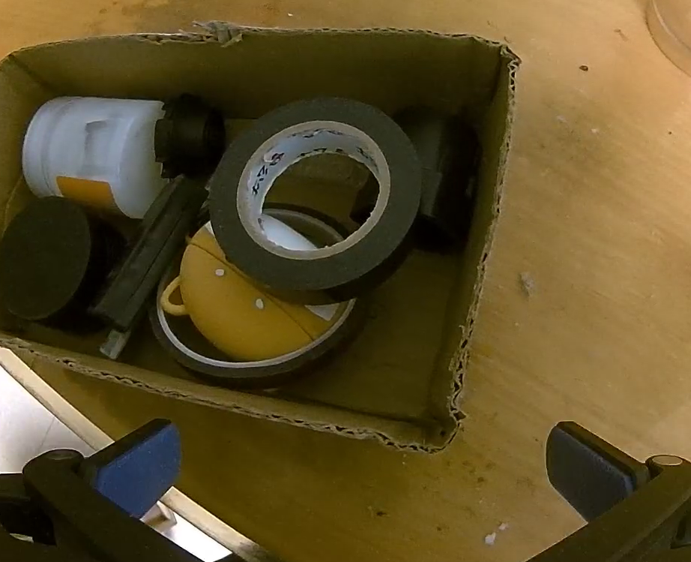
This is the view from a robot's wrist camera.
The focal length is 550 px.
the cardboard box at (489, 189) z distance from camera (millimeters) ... 173
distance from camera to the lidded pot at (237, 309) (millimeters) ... 198
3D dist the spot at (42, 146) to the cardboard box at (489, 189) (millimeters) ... 192
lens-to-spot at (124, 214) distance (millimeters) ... 233
